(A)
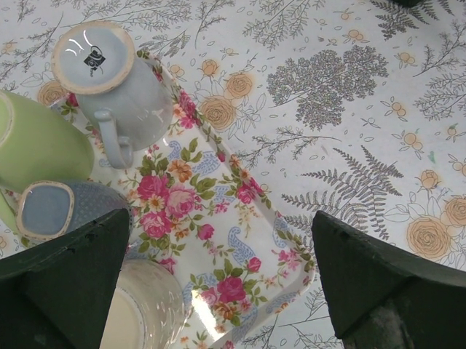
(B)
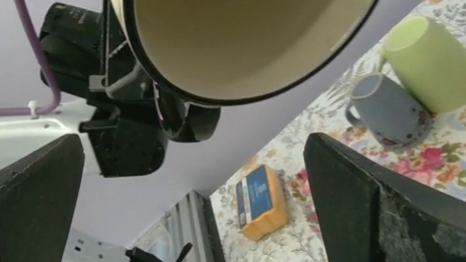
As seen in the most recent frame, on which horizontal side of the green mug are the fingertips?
left

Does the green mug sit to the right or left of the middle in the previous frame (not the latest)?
left

